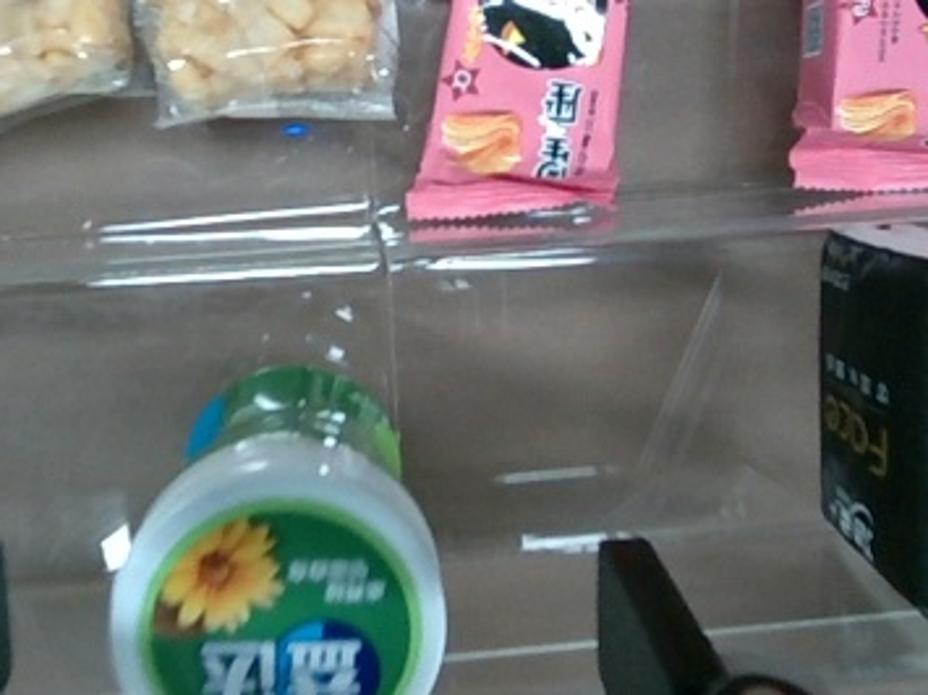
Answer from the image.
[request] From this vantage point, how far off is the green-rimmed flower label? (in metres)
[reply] 0.163
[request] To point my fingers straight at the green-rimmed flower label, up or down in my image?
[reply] down
